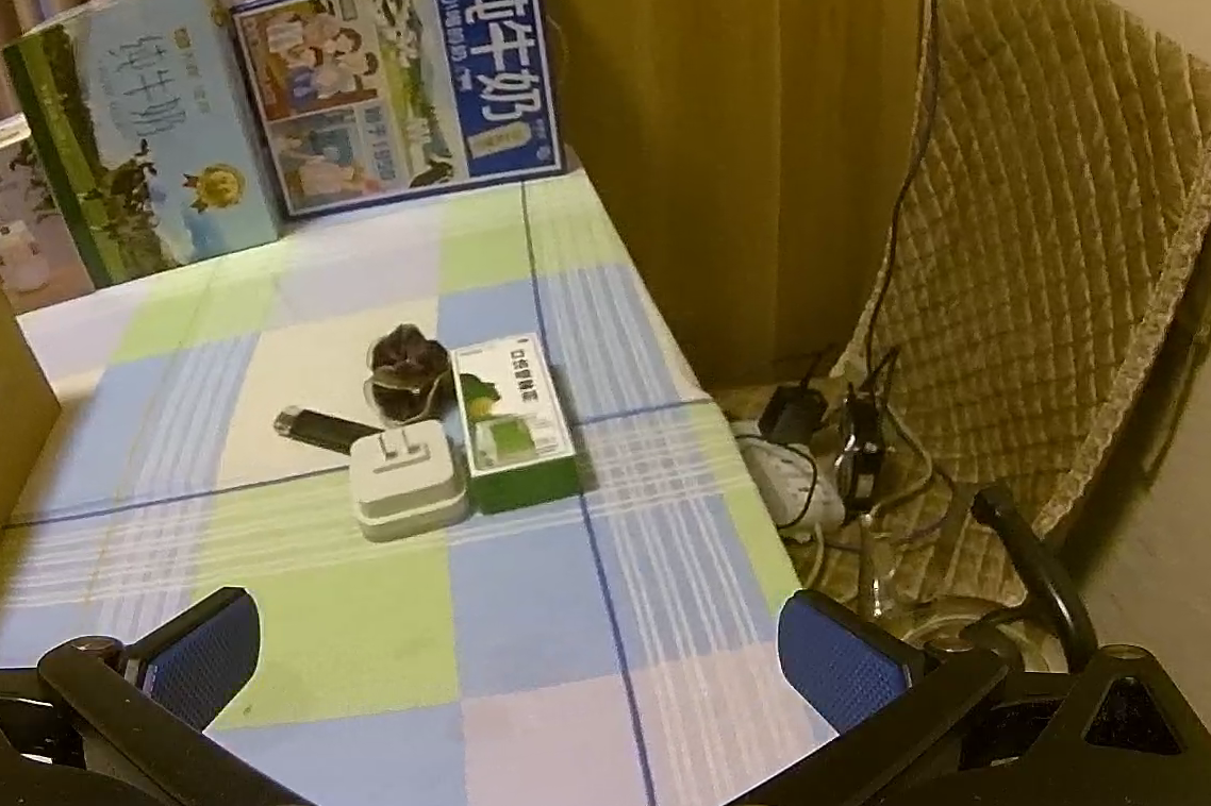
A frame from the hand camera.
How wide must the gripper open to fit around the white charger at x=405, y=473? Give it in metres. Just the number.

0.062

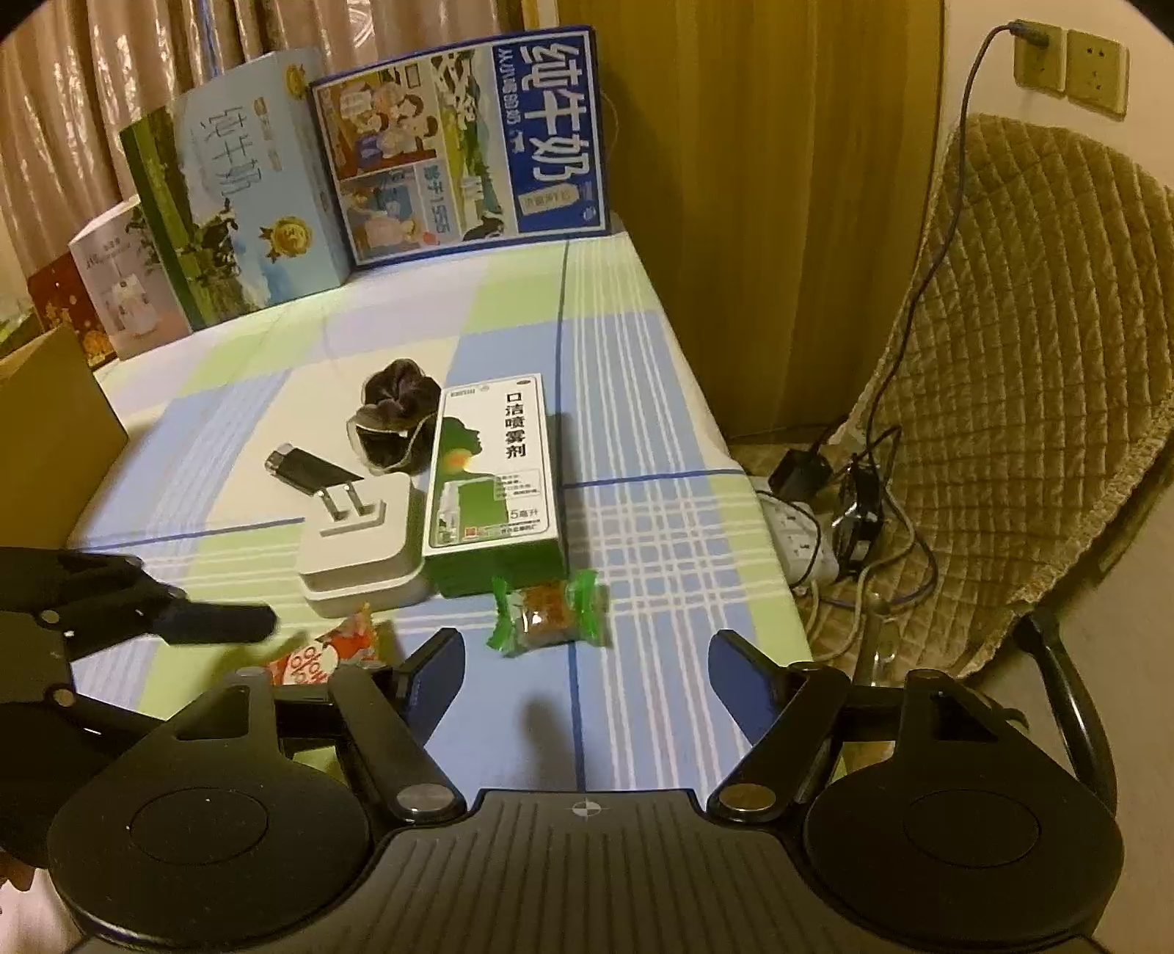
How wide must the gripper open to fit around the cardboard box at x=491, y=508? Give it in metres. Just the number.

0.056

